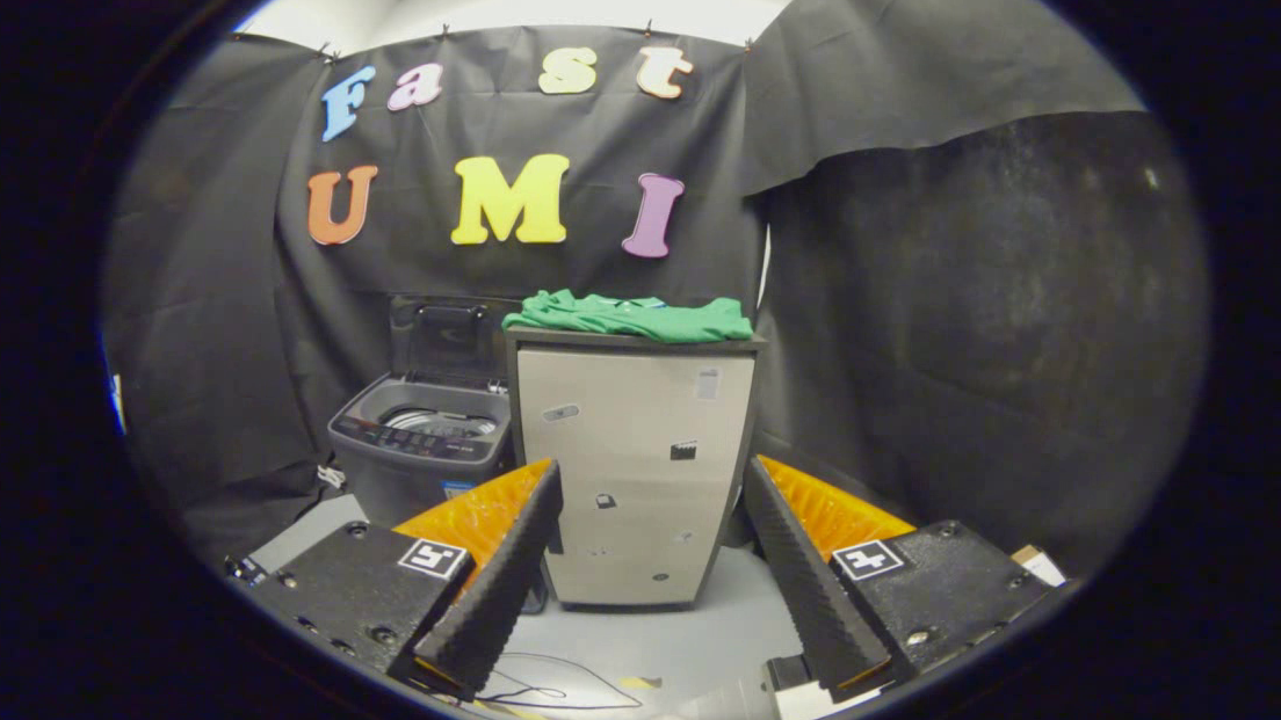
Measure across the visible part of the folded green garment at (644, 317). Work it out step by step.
True size ~ 35.0 cm
Edges: (522, 311), (750, 323)
Size in the image = sqrt((750 - 522)**2 + (323 - 311)**2) = 228 px
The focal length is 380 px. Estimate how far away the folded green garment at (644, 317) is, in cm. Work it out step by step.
Distance from the camera = focal length * true size / size in the image = 380 * 35.0 / 228 = 58.3 cm
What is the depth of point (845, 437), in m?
0.771
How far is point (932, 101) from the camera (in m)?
0.381
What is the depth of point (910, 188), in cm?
55.8
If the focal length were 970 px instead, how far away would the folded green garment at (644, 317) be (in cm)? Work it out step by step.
Distance from the camera = focal length * true size / size in the image = 970 * 35.0 / 228 = 148.9 cm
